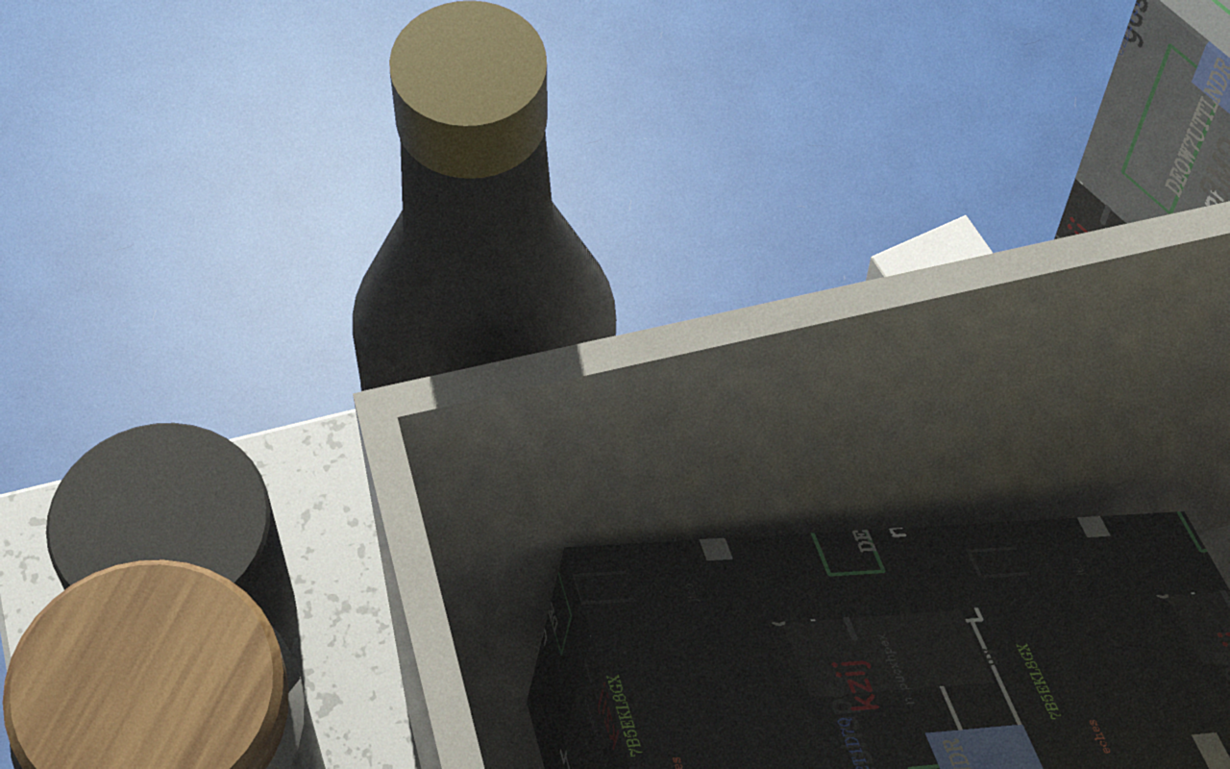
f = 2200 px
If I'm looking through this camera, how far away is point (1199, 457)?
By my estimate, point (1199, 457) is 0.579 m from the camera.
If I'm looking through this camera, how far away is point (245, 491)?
By my estimate, point (245, 491) is 0.557 m from the camera.
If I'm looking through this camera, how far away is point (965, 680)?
By my estimate, point (965, 680) is 0.510 m from the camera.
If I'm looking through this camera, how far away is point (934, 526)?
By my estimate, point (934, 526) is 0.546 m from the camera.
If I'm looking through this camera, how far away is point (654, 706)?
By my estimate, point (654, 706) is 0.488 m from the camera.
